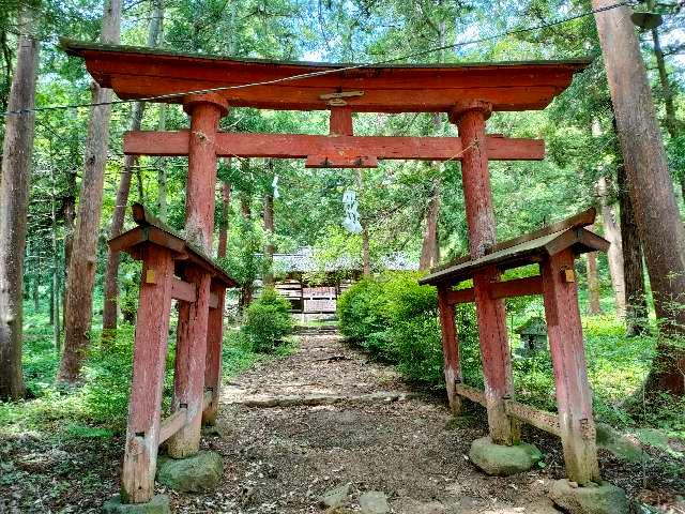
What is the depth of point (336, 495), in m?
3.809
